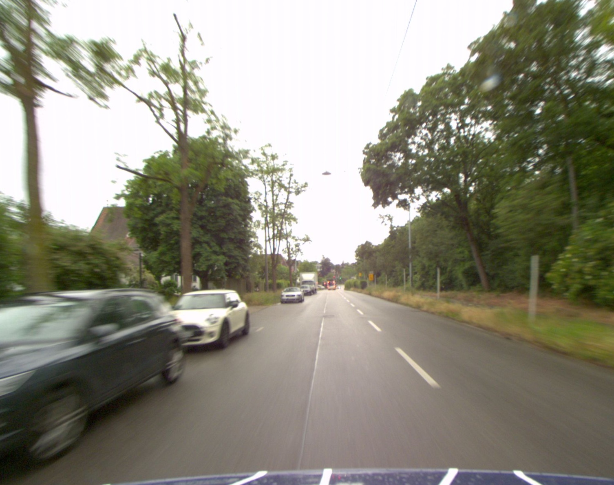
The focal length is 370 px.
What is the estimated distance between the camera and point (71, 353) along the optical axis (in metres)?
3.86

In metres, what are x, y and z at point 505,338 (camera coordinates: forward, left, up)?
(9.85, -5.58, -2.68)

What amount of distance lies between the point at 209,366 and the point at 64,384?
4.32m

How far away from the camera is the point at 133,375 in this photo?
470cm

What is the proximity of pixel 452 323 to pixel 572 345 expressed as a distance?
285 inches

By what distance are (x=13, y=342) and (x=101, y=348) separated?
163cm

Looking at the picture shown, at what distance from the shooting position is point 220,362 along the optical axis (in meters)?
7.93

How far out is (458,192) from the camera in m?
25.7

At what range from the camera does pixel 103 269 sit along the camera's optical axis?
1473 cm

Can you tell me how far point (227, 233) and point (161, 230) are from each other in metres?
5.90

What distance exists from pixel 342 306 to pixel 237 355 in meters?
15.6

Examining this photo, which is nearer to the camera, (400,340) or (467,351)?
(467,351)

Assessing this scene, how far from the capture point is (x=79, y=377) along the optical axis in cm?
373

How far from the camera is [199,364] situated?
7.96 metres

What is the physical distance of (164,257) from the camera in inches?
1191

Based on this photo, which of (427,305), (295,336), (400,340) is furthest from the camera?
(427,305)

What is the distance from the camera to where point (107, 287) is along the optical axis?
15.2m

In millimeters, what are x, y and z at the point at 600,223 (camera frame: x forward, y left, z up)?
(13034, -10719, 676)

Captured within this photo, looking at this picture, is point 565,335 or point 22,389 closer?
point 22,389

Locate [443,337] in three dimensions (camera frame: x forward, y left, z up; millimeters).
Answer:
(10264, -3966, -2749)

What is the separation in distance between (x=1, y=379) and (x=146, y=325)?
7.56ft

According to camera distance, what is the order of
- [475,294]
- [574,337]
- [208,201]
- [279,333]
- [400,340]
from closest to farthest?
[574,337] < [400,340] < [279,333] < [475,294] < [208,201]
